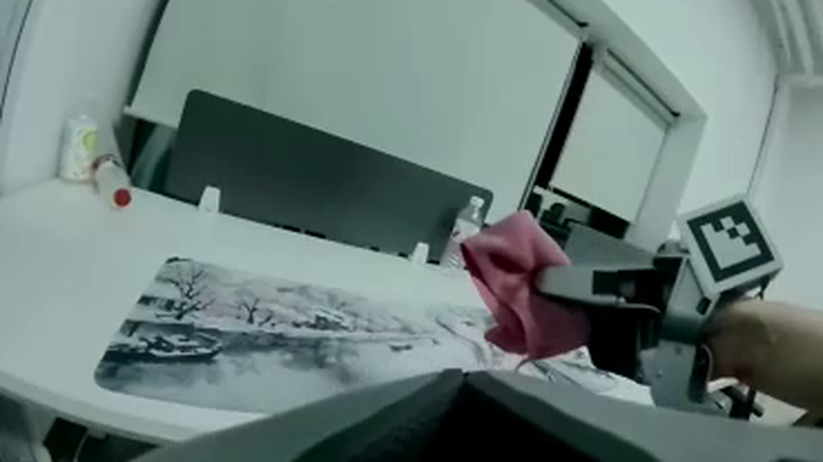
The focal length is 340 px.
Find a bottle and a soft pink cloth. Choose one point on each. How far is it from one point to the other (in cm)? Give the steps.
Bottle: at (469, 222), depth ~ 88.0 cm
Soft pink cloth: at (514, 251), depth ~ 28.3 cm
Offset in the image plane ~ 2.8 cm
Depth offset = 88.0 - 28.3 = 59.7 cm
Straight-line distance = sqrt(offset in the image plane**2 + depth offset**2) = sqrt(2.8**2 + 59.7**2) = 59.8 cm
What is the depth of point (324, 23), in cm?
82.5
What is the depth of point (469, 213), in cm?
88.4
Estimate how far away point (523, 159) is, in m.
1.238
